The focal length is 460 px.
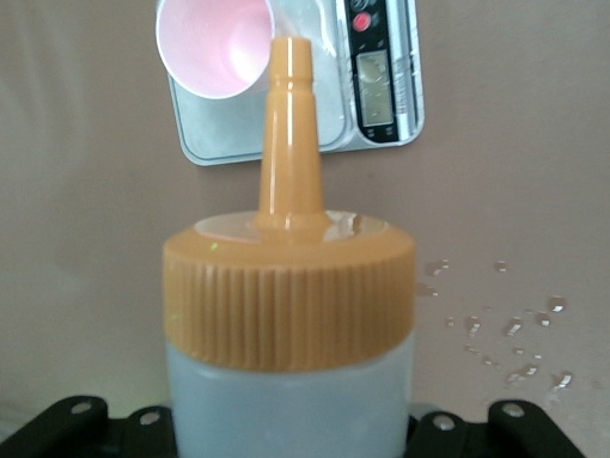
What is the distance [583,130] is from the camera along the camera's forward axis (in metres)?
0.33

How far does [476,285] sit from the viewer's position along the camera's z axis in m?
0.39

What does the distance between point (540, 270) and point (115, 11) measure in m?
0.43

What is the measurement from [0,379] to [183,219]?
34.0 centimetres

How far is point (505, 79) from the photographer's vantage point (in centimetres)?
33.7

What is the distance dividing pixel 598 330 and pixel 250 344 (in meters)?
0.39

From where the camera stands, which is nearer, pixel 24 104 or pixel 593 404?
pixel 593 404

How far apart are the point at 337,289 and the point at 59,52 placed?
1.547 feet

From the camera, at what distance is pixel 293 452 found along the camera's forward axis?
83 millimetres

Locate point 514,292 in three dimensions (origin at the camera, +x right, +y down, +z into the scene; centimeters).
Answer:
(17.5, 5.3, 37.7)

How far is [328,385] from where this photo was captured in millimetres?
81

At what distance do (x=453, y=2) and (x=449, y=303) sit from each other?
9.59 inches

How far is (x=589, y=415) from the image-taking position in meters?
0.39

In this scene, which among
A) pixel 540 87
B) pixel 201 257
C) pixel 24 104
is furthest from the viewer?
pixel 24 104

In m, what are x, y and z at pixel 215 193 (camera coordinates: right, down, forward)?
(-0.082, -0.034, 0.435)

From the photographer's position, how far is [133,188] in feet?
1.51

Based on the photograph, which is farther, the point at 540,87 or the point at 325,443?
the point at 540,87

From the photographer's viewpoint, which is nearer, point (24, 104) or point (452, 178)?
point (452, 178)

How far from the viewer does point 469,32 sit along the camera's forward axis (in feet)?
1.10

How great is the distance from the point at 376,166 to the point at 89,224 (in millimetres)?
301

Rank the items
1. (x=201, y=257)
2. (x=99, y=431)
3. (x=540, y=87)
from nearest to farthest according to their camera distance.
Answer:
(x=201, y=257) < (x=99, y=431) < (x=540, y=87)

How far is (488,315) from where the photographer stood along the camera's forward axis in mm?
388

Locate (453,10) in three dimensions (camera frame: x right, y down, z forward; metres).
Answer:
(0.113, -0.166, 0.335)
